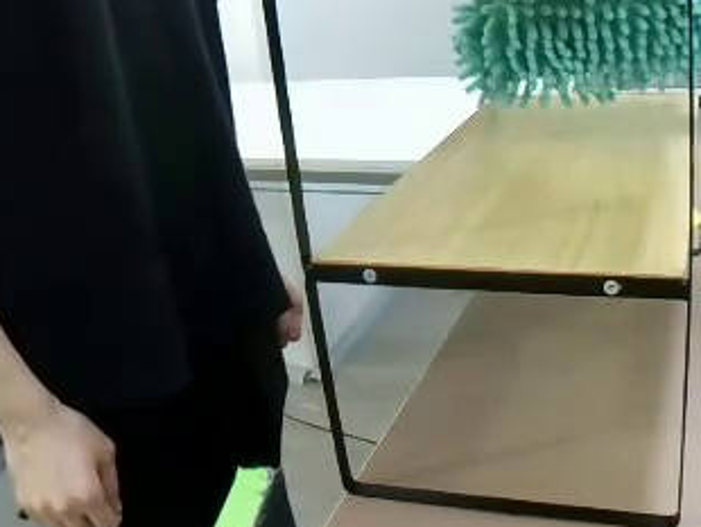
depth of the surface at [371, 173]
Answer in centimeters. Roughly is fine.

That's 119 cm.

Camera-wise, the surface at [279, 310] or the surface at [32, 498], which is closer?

The surface at [32, 498] is closer to the camera.

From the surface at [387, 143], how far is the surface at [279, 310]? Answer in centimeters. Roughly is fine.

It's about 49 cm.

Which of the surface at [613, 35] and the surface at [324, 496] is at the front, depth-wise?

That would be the surface at [613, 35].

